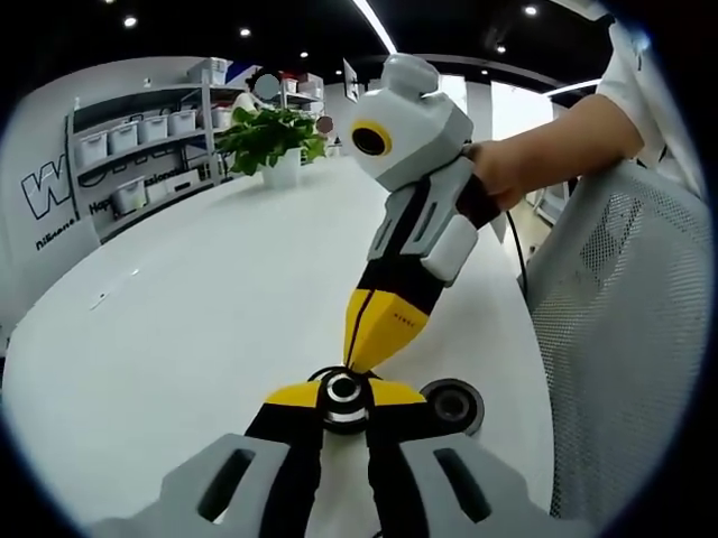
[request] How far apart are the spot at 358,121 and the spot at 424,268 in real space, point to point? Use cm.
[reply] 9.5
[request] Compared with the spot at 263,325, is the spot at 396,371 farther from the camera?
[reply] no
[request] Tell me the distance from the viewpoint to the spot at 215,173. Use cm.
[reply] 200.8
[request] So how far away from us is the spot at 442,365 in this picture? Use cm.
[reply] 15.0
[request] Need to know the nearer one: the spot at 358,121 or the spot at 232,185.
[reply] spot at 358,121
[request] From where this photo was taken, how far away is the spot at 424,268? Use cm.
[reply] 11.3
[request] how far is it the spot at 442,365 to the spot at 215,173
Use cm.
[reply] 263.2
